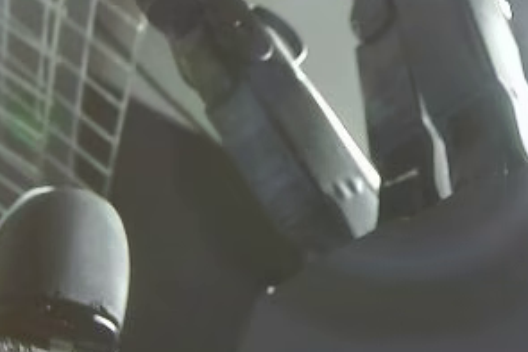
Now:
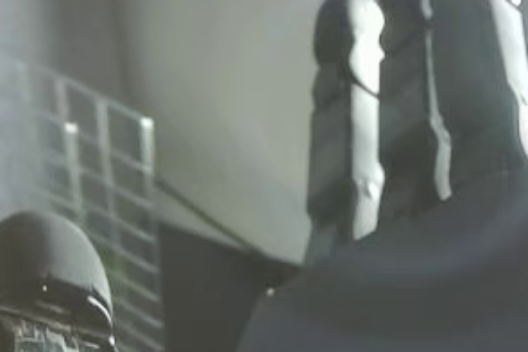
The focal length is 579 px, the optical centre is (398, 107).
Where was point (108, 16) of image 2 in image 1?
out of view
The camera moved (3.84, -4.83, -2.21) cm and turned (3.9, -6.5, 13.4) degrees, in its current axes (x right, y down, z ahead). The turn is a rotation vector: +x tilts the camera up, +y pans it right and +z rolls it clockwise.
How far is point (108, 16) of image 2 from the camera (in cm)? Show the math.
In image 1: out of view, so can't triangulate
Depth by eye: about 44.8 cm
